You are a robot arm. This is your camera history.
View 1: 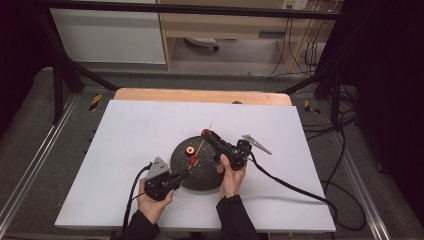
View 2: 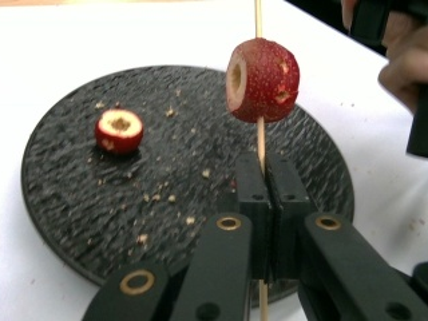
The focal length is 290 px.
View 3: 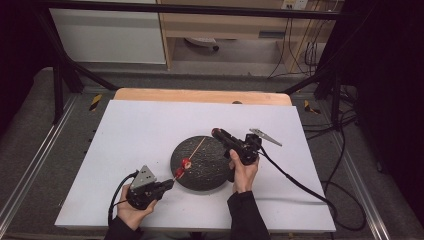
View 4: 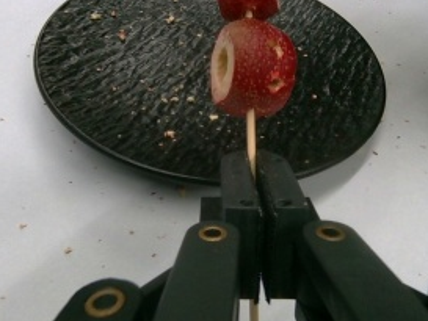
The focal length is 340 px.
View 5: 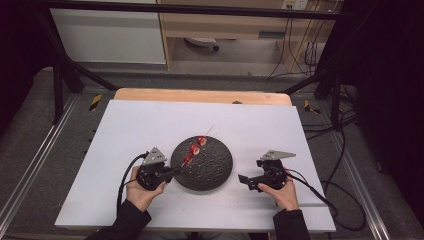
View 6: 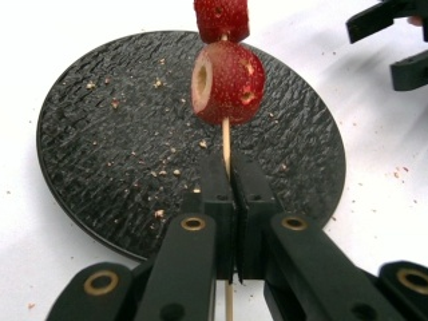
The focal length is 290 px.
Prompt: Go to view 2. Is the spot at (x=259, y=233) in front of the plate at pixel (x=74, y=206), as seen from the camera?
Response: yes

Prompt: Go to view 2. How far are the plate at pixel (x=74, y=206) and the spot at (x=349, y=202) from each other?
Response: 16.3 centimetres

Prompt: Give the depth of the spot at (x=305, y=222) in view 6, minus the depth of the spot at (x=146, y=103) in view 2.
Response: -15.9 centimetres

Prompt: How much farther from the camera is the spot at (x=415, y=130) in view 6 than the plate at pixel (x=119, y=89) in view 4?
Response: 9.0 centimetres

